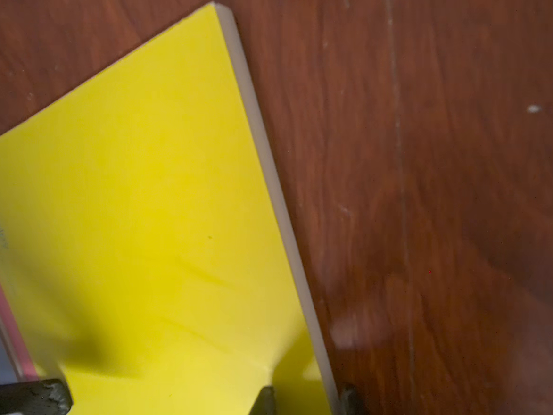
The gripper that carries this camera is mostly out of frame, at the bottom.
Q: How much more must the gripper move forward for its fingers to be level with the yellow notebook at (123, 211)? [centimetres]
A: 3.1 cm
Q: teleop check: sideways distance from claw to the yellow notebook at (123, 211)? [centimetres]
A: Left by 6.3 cm
